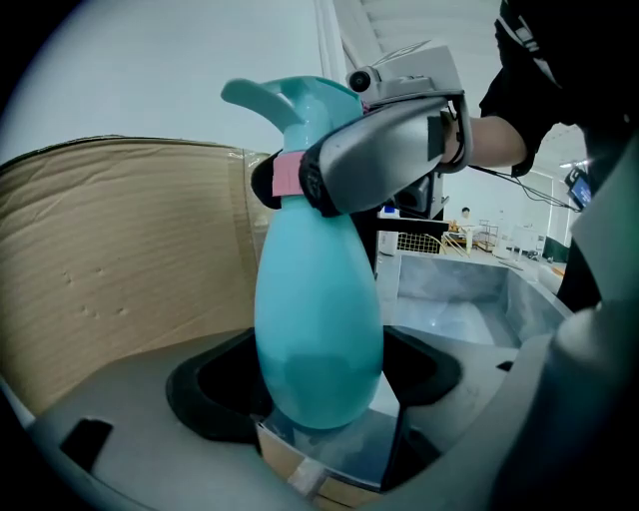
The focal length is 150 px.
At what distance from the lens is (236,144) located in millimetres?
140

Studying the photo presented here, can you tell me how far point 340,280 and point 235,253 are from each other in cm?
13.2

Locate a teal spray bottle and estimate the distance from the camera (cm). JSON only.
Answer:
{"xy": [319, 310], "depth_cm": 6.3}

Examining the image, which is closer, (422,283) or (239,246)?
(239,246)

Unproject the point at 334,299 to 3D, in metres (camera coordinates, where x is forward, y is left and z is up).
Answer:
(0.064, -0.007, -0.020)

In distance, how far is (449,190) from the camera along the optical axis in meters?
1.524

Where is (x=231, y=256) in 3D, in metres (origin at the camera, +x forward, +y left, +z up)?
(0.146, 0.094, -0.003)

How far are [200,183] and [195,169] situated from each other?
1.4 cm

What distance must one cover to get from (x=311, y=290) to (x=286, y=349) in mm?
35

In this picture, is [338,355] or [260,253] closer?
[338,355]

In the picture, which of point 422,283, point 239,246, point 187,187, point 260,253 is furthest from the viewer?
point 422,283

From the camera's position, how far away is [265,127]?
16.9cm

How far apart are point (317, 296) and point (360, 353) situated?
40 millimetres

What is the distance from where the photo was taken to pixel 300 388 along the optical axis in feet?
0.221

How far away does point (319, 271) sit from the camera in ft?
0.211

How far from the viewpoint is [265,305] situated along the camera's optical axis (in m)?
0.073

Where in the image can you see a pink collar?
(287, 174)

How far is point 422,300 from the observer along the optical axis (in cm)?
40.8

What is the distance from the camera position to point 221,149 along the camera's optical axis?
0.117 meters
